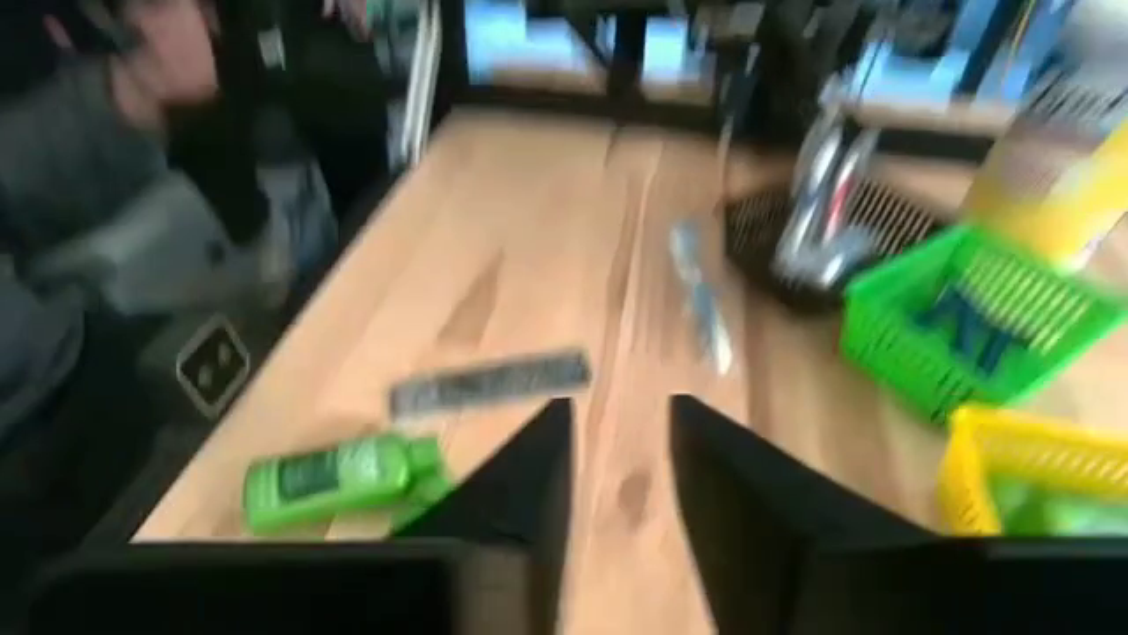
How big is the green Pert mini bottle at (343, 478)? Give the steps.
Real span ≈ 10.2 cm
Endpoints: (243, 501), (441, 457)
Span in pixels = sqrt((441 - 243)^2 + (501 - 457)^2) = 203 px
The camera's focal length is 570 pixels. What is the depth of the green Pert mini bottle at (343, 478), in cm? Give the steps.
Depth = focal length * real span / span in pixels = 570 * 10.2 / 203 = 28.6 cm
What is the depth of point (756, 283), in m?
0.46
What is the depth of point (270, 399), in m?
0.38
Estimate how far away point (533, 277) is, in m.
0.47
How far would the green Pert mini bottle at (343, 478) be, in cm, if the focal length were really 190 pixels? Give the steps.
Depth = focal length * real span / span in pixels = 190 * 10.2 / 203 = 9.5 cm
